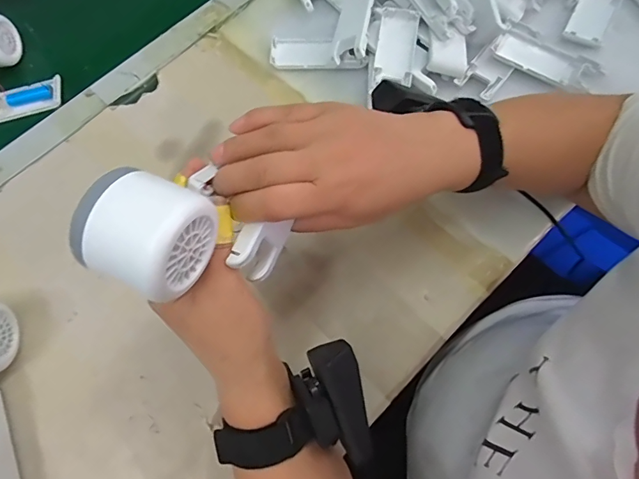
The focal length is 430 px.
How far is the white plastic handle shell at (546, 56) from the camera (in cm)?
44.9
